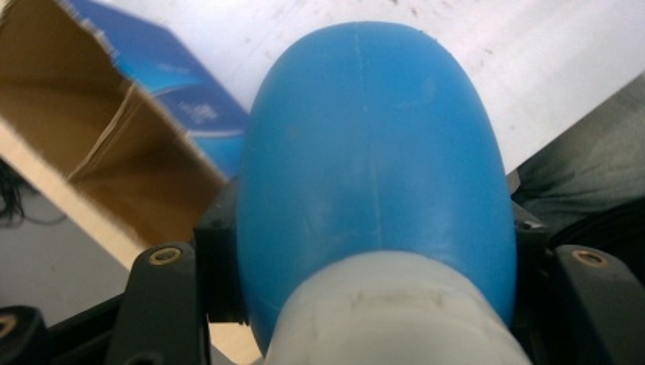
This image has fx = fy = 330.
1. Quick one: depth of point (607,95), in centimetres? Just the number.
34.6
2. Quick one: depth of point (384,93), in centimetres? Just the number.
7.5
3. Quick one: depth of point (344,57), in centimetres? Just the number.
8.0
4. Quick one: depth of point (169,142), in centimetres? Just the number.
38.5
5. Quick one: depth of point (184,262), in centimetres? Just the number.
7.1
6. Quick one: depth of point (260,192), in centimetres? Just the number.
7.5
